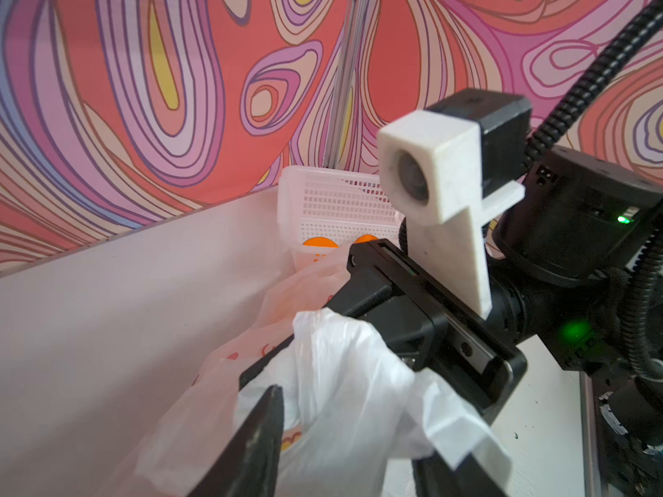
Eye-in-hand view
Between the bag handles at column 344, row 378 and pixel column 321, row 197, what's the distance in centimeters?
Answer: 53.6 cm.
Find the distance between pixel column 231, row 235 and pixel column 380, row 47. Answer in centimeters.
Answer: 57.3 cm.
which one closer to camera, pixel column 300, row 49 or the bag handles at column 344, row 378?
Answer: The bag handles at column 344, row 378.
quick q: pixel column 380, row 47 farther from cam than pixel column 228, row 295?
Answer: Yes.
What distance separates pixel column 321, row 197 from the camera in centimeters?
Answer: 60.8 cm.
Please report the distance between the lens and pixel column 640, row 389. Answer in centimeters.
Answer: 33.0 cm.
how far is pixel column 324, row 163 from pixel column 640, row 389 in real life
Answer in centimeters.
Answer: 82.2 cm.
